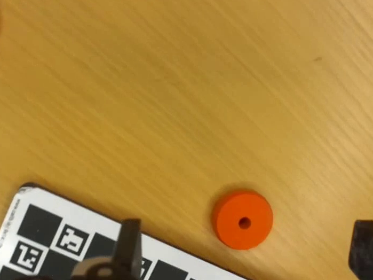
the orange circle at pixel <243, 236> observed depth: 23.4 centimetres
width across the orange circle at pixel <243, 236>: 3.8 centimetres
